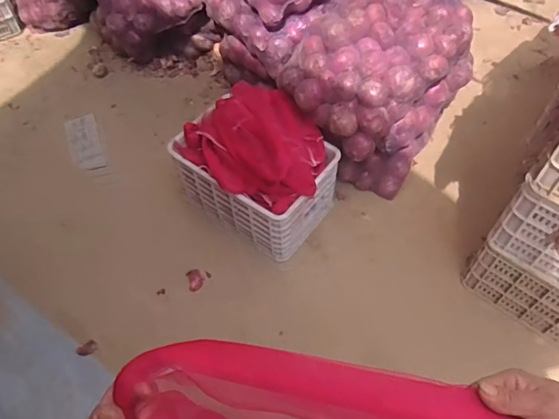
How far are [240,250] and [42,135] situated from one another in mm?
1039

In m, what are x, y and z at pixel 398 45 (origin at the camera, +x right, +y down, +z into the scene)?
(0.370, -0.507, 1.483)

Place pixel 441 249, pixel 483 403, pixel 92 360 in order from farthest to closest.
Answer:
pixel 441 249 → pixel 92 360 → pixel 483 403

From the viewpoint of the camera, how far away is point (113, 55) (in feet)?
7.286

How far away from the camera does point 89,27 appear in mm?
2231

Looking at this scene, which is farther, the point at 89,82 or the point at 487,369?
the point at 89,82

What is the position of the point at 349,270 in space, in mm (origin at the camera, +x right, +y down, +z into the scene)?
(251, 221, 1674)

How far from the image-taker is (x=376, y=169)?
1731mm

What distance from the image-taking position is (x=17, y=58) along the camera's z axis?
218.1cm

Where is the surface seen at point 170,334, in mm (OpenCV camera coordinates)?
(-364, 420, 1543)

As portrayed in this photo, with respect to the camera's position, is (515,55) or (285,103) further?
(515,55)

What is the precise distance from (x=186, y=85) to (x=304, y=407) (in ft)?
6.289

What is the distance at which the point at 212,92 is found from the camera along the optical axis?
82.68 inches

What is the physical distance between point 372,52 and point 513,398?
49.73 inches

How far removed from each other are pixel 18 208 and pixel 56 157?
0.881 feet

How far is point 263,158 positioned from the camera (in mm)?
1460

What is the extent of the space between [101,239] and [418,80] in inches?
48.31

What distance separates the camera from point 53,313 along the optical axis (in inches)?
60.75

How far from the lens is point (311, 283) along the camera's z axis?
164.9cm

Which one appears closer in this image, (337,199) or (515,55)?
(337,199)

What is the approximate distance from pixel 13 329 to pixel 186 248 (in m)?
0.615

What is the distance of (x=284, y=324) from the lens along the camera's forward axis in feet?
5.110

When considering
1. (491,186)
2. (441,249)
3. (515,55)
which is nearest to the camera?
(441,249)
